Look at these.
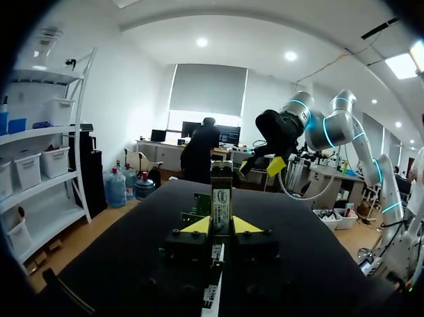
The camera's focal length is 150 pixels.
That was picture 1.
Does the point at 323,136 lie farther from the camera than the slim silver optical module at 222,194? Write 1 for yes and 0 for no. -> 1
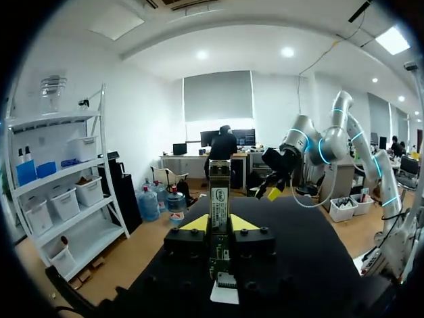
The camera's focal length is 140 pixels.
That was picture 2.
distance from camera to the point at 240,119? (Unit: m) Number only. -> 3.00
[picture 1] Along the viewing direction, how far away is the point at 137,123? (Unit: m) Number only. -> 2.53
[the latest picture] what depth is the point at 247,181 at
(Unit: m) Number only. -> 2.58
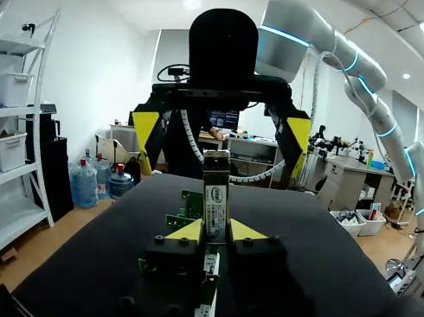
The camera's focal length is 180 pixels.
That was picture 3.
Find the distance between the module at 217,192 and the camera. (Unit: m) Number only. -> 0.11
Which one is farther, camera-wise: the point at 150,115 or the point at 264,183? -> point at 264,183
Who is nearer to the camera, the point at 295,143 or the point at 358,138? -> point at 295,143
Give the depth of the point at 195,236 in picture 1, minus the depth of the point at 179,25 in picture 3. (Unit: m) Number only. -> -2.43
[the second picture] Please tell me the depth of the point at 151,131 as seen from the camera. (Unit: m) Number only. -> 2.62
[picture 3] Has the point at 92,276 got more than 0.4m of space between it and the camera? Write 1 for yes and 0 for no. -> 0
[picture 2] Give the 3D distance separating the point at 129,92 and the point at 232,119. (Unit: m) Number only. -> 2.19
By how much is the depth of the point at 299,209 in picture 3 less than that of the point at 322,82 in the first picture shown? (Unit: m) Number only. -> 1.59
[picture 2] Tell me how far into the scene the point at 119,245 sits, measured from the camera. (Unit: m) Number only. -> 1.15
